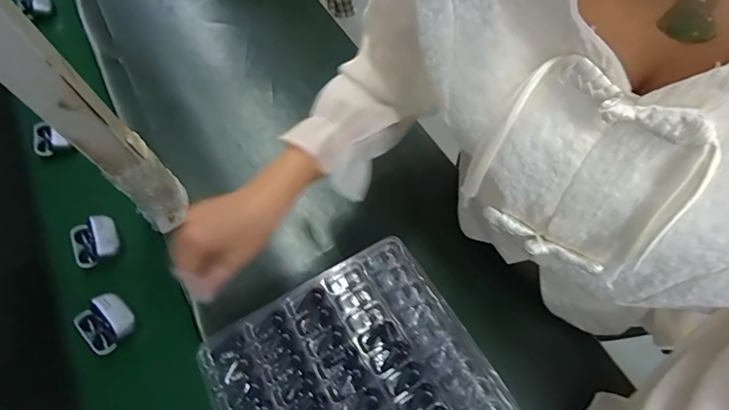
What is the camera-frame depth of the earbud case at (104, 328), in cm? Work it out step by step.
Edge pixels: (124, 301), (85, 342)
Physical span parallel to the image plane ≈ 6.7 cm
Span in the image = √((124 − 85)² + (342 − 301)²) = 57 px
Focal length ≈ 420 px
Depth = focal length × physical span / span in the image = 420 × 6.7 / 57 = 49.4 cm
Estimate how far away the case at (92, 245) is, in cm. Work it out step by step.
Edge pixels: (88, 216), (101, 259)
Physical span parallel to the image plane ≈ 5.9 cm
Span in the image = √((101 − 88)² + (259 − 216)²) = 45 px
Depth = focal length × physical span / span in the image = 420 × 5.9 / 45 = 55.1 cm
